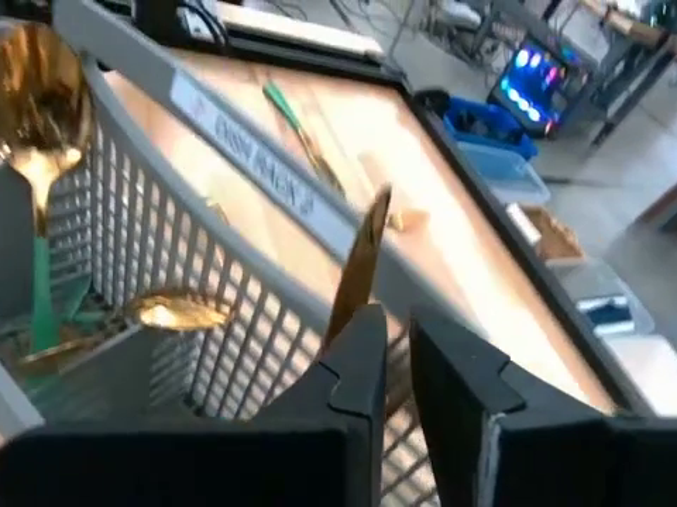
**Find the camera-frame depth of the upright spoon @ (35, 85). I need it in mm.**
182 mm.

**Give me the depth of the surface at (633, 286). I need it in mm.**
2258 mm.

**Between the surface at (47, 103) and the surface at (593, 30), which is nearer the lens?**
The surface at (47, 103).

